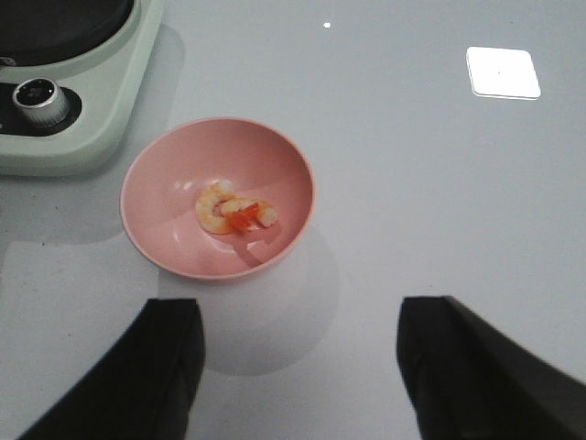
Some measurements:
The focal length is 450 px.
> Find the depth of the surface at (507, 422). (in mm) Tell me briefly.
74 mm, roughly.
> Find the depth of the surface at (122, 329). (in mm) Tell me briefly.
322 mm, roughly.
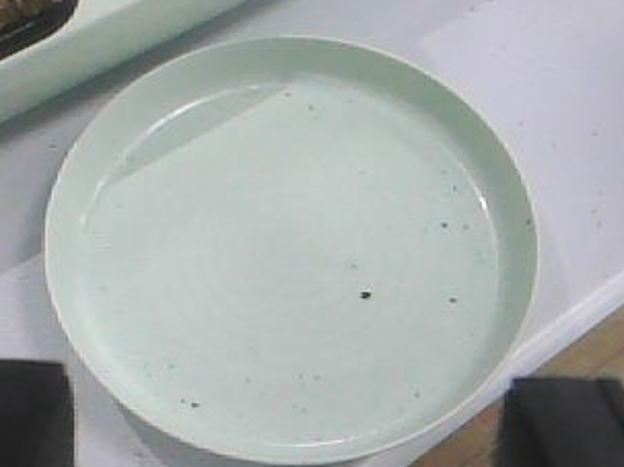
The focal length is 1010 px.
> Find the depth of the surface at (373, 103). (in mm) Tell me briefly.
429 mm, roughly.
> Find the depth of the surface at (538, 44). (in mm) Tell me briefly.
457 mm, roughly.
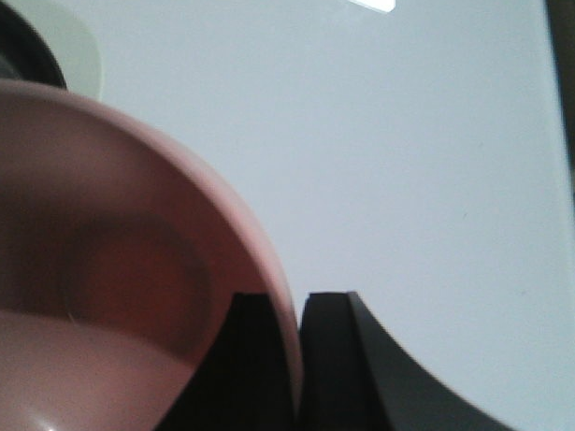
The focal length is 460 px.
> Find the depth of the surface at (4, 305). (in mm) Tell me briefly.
152 mm, roughly.
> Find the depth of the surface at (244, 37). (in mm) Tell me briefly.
394 mm, roughly.
